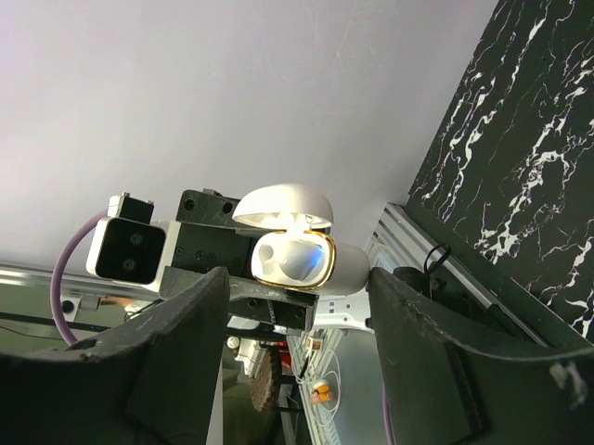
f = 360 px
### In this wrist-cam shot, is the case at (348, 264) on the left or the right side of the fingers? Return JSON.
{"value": "right"}

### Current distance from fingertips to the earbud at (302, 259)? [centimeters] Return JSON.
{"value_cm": 1.8}

